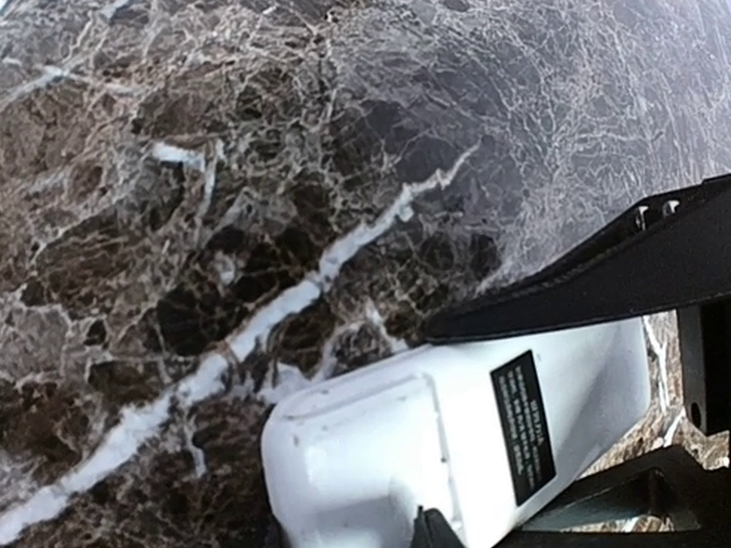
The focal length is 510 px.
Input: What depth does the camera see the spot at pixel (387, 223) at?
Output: 12.4 cm
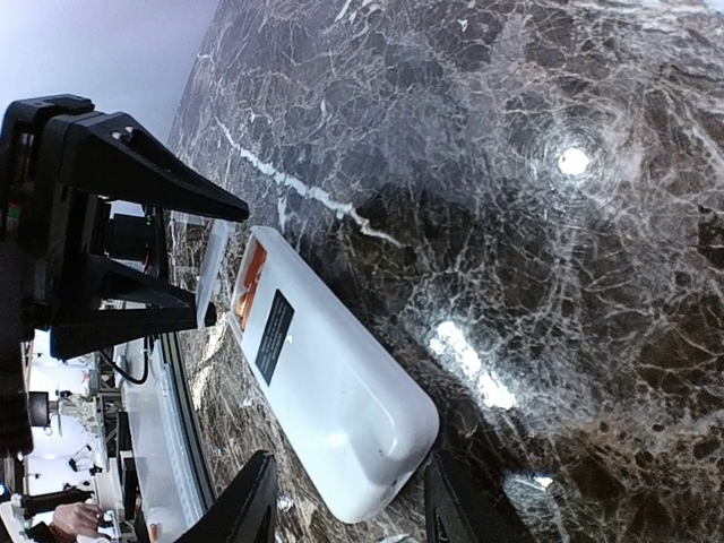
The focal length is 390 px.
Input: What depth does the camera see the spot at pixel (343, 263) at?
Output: 14.7 cm
